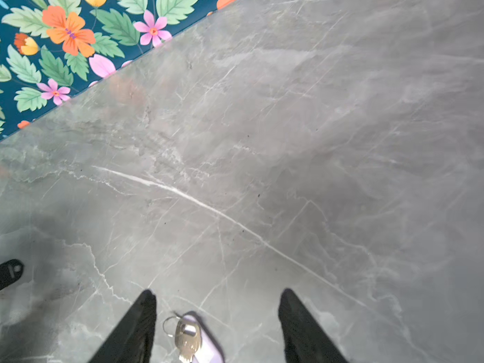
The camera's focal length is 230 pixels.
### What is the remaining forward travel for the fingers to reach the key located at (189,332)? (Unit: cm)
5.2 cm

### do i go right to grab the key located at (189,332)?
No

### I want to point straight at the key located at (189,332). In my camera view, up or down?
Down

